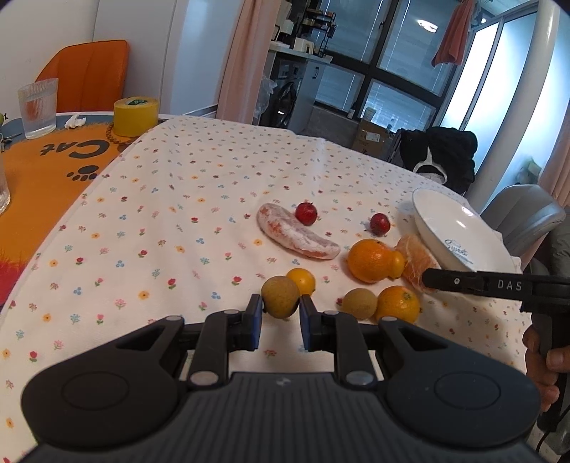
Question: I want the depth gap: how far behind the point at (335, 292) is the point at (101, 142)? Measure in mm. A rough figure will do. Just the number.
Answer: 97

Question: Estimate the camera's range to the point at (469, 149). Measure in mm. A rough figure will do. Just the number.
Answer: 1066

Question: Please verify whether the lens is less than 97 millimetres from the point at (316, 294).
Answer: No.

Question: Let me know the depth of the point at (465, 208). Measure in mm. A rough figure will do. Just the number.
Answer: 387

